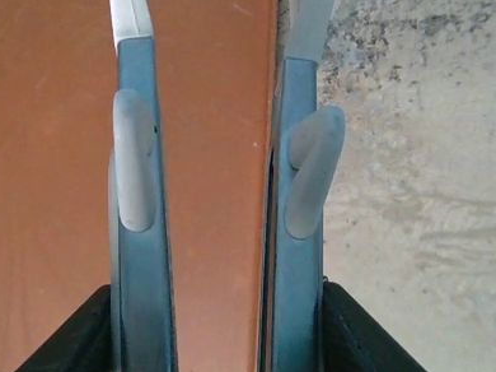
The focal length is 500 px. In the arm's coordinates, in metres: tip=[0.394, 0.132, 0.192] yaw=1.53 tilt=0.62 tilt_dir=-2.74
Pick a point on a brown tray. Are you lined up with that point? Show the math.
Brown tray: pixel (20, 154)
Where the gripper would land if it went straight down: (219, 308)
Offset right in the picture ≈ -0.193 m
Offset up in the picture ≈ 0.041 m
Picture right, in the arm's axes = (cos(yaw), sin(yaw)) = (cos(1.53), sin(1.53)) = (0.041, 0.999)
Picture up, in the arm's axes = (-sin(yaw), cos(yaw)) = (-0.999, 0.041)
Move = offset right * picture right + offset up * picture up = -0.193 * (0.041, 0.999) + 0.041 * (-0.999, 0.041) = (-0.049, -0.191) m
Goal = tip + move = (0.394, 0.132) + (-0.049, -0.191) = (0.345, -0.059) m
Length of the move = sqrt((-0.049)^2 + (-0.191)^2) = 0.197 m
Lined up (within 0.02 m)? 0.197 >= 0.02, so no
